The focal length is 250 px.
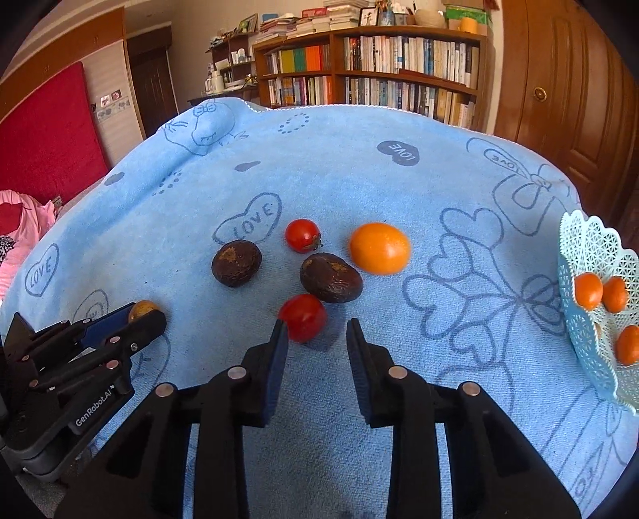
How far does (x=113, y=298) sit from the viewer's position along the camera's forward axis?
0.558ft

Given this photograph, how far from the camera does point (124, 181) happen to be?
247mm

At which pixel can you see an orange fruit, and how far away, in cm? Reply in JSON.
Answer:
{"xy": [380, 248], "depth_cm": 15.9}

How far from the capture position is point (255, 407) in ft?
0.205

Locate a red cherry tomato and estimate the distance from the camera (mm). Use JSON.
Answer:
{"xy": [302, 317], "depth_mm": 134}

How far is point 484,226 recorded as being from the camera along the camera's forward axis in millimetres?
198

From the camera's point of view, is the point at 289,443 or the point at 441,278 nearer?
the point at 289,443

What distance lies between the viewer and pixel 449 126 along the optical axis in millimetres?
355

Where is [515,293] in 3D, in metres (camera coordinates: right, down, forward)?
(0.160, 0.025, 0.149)

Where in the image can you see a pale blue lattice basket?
(587,248)

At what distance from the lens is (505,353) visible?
12.1 centimetres

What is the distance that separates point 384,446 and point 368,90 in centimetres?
143.3

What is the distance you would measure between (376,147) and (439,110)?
90.2 centimetres

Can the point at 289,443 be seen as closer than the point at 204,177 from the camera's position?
Yes

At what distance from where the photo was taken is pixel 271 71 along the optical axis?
1.456 m

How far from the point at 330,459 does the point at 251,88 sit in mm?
2147

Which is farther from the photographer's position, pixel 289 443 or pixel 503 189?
pixel 503 189

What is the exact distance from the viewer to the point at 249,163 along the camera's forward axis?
308 mm

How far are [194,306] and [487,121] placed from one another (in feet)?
4.392

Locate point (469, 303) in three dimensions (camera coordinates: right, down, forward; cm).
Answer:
(10.9, 2.9, 15.1)
